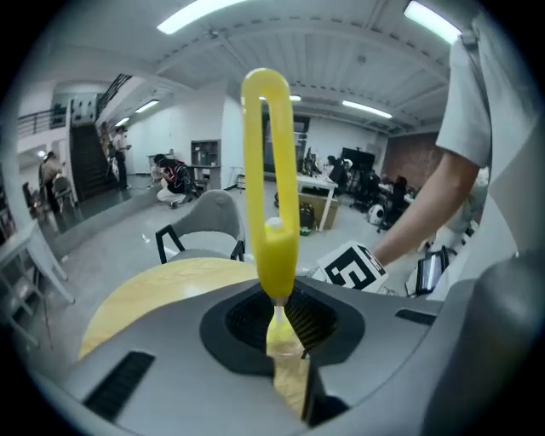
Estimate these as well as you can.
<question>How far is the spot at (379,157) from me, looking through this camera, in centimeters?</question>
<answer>394.6 centimeters</answer>
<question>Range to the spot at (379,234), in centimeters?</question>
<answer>208.3 centimeters</answer>
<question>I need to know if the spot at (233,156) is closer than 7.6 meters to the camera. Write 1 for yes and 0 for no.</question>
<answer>1</answer>
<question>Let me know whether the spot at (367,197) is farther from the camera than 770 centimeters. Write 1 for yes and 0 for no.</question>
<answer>0</answer>
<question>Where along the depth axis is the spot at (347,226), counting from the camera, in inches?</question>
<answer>89.3 inches</answer>
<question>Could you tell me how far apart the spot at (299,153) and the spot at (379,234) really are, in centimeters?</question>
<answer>390.7 centimeters</answer>
